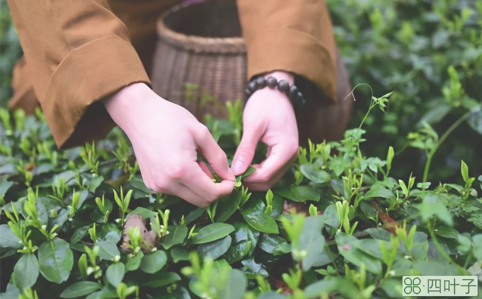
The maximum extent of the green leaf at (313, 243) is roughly 0.049 metres.
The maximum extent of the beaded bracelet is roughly 0.074 metres.
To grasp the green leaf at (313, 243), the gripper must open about 0.031 metres.
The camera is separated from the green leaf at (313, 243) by 0.547 metres.
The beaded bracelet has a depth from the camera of 0.742 metres.
